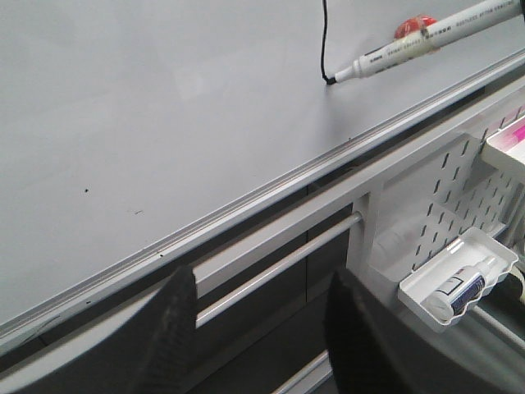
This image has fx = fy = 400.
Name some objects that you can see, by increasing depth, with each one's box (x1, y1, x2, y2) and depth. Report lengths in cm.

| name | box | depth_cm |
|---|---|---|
| white plastic tray | [481, 117, 525, 184] | 52.0 |
| white plastic tray | [398, 227, 518, 332] | 67.7 |

